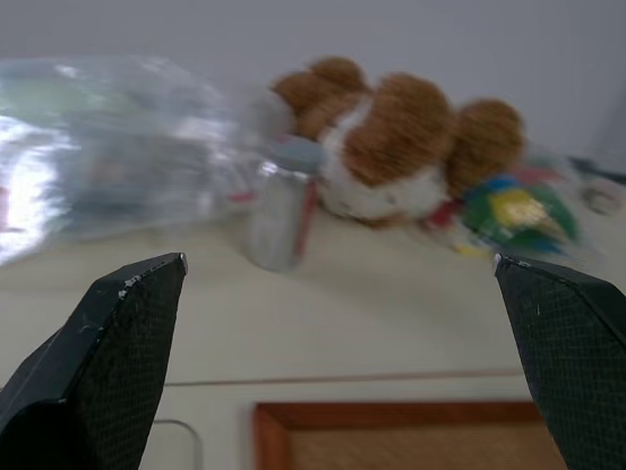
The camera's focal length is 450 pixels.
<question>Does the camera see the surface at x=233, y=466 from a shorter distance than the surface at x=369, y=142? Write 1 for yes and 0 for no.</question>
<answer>1</answer>
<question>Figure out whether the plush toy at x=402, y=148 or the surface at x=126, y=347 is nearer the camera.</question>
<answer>the surface at x=126, y=347</answer>
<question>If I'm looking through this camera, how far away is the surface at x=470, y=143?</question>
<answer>14.5 inches</answer>
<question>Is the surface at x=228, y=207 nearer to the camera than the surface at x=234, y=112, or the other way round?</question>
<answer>the surface at x=228, y=207</answer>
